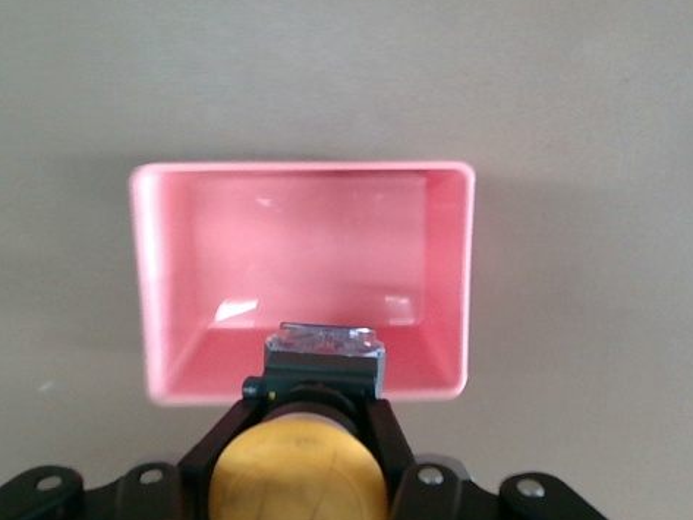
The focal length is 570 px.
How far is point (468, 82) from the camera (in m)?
0.309
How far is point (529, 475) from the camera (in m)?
0.113
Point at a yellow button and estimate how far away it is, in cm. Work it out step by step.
Pixel: (298, 494)
Opposite edges: (210, 495), (386, 495)
Size in pixels = 386 - 210 = 176 px
Actual size ~ 3.7 cm
Depth = focal length * actual size / size in pixels = 570 * 3.7 / 176 = 12.0 cm
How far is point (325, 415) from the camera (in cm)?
13.3
